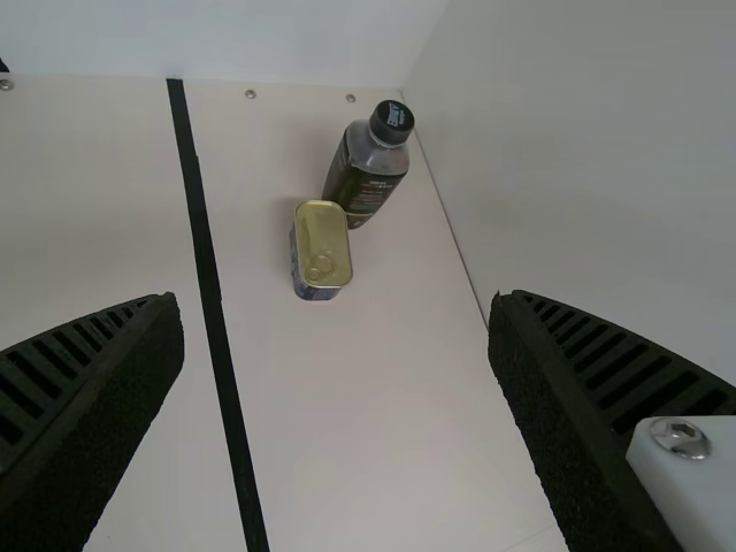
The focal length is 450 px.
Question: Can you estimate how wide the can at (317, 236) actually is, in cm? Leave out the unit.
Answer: 6.0

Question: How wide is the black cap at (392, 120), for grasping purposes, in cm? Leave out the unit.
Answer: 3.9

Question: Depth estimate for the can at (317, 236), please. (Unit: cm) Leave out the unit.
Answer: 47.4

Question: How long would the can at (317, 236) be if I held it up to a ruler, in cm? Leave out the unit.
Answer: 10.7

